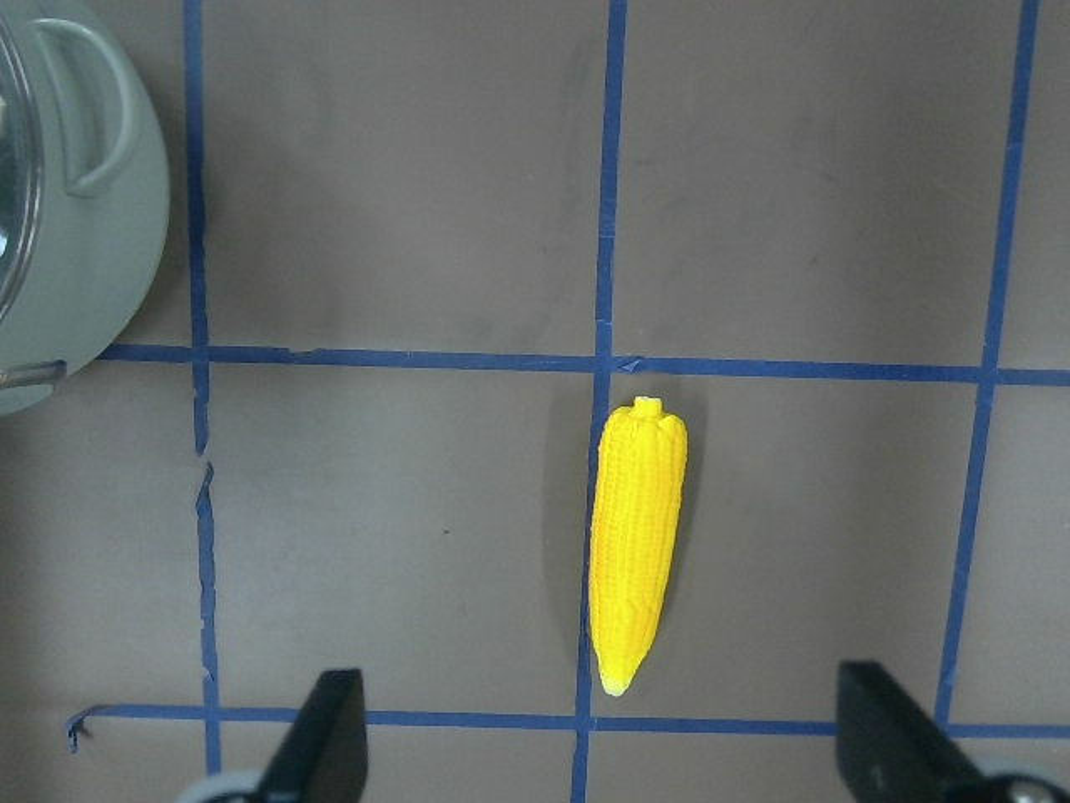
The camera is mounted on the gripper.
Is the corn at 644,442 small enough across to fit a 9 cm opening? Yes
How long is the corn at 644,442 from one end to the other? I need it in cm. Approximately 18.3 cm
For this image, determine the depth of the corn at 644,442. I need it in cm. Approximately 43.2 cm
